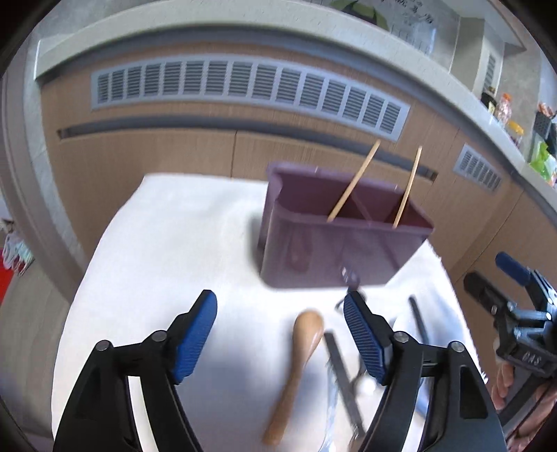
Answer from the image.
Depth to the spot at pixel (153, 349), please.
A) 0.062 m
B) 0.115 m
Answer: A
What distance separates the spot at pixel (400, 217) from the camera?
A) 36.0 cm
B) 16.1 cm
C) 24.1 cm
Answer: C
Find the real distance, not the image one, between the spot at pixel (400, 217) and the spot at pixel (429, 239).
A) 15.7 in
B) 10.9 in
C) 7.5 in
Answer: A
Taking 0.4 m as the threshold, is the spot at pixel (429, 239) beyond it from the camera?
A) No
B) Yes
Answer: B
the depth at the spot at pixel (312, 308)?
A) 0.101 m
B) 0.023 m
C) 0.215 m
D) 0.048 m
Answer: C
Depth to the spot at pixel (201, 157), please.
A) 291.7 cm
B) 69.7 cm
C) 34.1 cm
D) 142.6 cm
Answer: C
